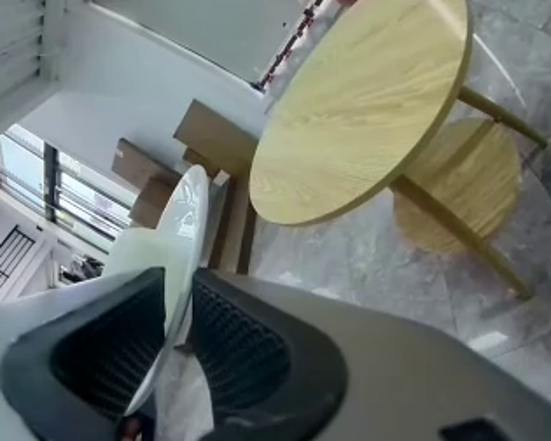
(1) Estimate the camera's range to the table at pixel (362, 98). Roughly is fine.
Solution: That's 40 centimeters.
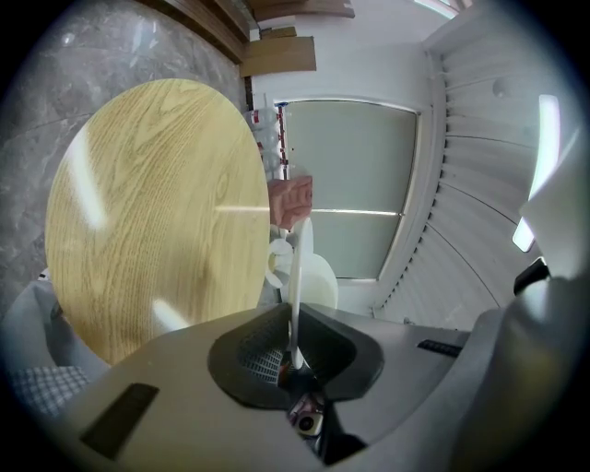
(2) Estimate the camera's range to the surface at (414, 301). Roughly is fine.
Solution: That's 195 centimeters.
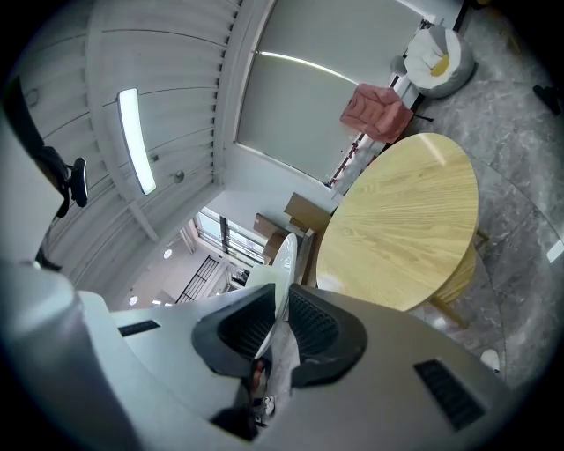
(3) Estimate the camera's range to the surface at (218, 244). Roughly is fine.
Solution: That's 655 centimeters.
